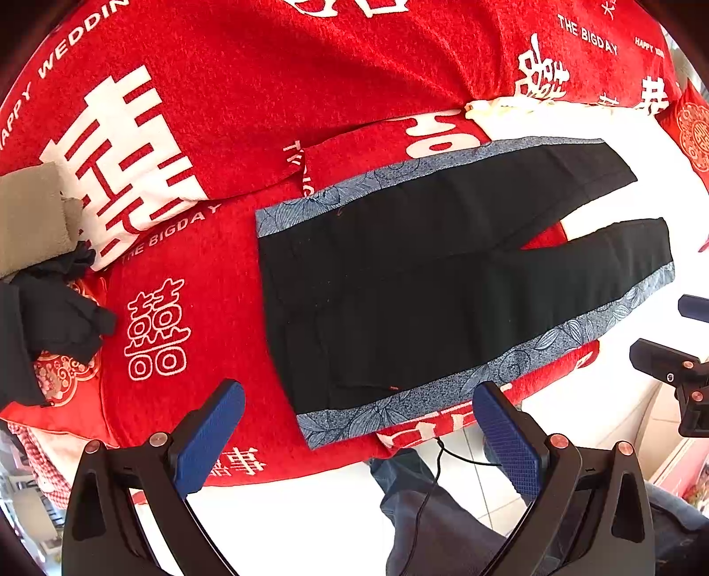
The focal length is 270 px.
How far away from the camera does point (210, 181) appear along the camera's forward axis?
1.380 ft

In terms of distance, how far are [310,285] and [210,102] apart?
361 millimetres

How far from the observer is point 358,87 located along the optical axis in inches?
14.44

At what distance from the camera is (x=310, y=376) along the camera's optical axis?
35.5cm

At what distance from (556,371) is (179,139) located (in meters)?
0.740

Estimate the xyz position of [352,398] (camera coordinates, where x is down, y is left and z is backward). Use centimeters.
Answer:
(12.8, 0.2, -34.7)

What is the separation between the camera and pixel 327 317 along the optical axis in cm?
36.8

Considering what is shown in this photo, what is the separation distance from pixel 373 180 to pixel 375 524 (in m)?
1.027

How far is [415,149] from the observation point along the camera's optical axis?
436 mm

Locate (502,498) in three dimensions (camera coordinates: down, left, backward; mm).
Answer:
(711, -536, -695)

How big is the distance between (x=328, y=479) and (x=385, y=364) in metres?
0.675

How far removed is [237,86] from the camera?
0.314 metres

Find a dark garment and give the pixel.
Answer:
(49, 319)

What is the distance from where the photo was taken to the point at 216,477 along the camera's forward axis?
0.367m

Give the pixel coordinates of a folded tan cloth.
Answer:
(27,217)

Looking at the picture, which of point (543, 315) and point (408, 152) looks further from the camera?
point (408, 152)

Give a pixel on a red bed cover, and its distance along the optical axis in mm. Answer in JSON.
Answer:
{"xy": [266, 89], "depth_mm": 334}

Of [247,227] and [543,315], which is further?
[247,227]

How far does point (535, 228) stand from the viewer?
0.347 metres
